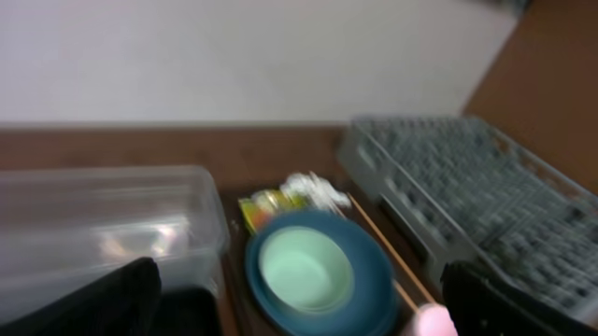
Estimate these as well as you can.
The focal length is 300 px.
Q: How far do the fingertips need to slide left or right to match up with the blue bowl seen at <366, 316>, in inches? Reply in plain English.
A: Taken left-right from the claw, the blue bowl seen at <366, 316> is located 3.3 inches right.
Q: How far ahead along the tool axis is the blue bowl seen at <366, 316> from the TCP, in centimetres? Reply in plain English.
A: Projected onto the approach axis, the distance from the fingertips to the blue bowl seen at <366, 316> comes to 19.0 centimetres.
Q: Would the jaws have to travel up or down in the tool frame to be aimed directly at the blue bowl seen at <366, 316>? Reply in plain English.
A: To aim directly at the blue bowl seen at <366, 316>, the end effector must shift, in its own frame, down.
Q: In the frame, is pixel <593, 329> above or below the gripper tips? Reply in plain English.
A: Pixel <593, 329> appears below the gripper tips in the frame.
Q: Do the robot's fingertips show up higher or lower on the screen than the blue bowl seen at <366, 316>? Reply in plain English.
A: The robot's fingertips are higher in the shot.
